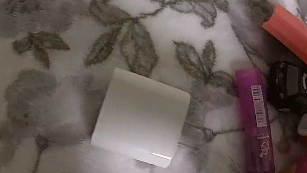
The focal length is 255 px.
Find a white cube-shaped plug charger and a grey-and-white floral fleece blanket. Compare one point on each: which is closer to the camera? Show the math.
White cube-shaped plug charger: at (140, 119), depth ~ 12.3 cm
Grey-and-white floral fleece blanket: at (43, 14), depth ~ 15.2 cm
Compare the depths: 12.3 < 15.2
Closer: white cube-shaped plug charger
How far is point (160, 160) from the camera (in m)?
0.12
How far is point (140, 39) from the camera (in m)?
0.15
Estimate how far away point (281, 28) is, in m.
0.13
